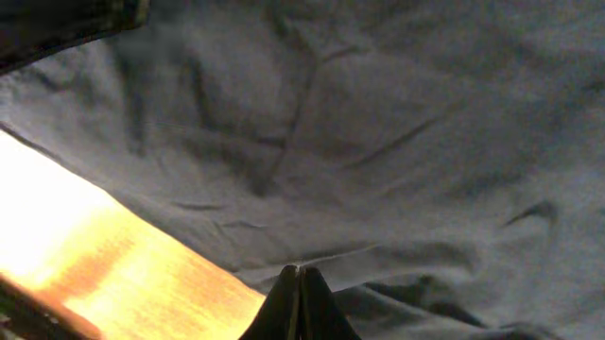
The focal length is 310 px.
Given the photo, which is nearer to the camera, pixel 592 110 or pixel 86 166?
pixel 592 110

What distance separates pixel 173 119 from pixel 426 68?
15.0 centimetres

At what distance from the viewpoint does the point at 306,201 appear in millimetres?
189

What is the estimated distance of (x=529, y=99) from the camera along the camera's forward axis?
0.137 meters

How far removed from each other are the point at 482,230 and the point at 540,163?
4.4 cm

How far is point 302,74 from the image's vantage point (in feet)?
0.532

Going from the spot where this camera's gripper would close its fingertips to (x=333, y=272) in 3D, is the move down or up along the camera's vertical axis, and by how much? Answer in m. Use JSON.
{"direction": "down", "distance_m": 0.035}

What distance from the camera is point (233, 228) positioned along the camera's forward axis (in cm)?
21.5

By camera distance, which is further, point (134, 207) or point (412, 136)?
point (134, 207)

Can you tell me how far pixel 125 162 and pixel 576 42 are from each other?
26.0 cm

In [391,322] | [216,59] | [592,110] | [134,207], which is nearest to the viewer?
[592,110]

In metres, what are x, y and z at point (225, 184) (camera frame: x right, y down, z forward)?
(-0.049, 0.010, 0.202)

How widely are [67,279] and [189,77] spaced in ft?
0.867

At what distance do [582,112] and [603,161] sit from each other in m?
0.025

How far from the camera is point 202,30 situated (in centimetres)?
16.7

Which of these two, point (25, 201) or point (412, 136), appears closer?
point (412, 136)

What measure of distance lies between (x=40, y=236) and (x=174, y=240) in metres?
0.158

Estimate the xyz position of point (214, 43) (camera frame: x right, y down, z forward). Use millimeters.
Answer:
(-47, -69, 169)

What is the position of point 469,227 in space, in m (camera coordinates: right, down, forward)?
(0.093, 0.032, 0.167)

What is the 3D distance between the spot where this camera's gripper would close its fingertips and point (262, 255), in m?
0.129

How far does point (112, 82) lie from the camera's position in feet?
0.649

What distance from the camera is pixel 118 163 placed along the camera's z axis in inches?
8.69

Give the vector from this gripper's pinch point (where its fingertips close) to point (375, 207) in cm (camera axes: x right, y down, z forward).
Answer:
(4.4, -1.3, 8.3)

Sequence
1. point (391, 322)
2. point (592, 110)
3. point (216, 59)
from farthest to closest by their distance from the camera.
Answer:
point (391, 322) → point (216, 59) → point (592, 110)

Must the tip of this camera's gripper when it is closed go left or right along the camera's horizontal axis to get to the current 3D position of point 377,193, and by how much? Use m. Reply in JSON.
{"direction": "right", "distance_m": 0.044}

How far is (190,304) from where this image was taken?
26.3cm

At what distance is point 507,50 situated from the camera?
133 mm
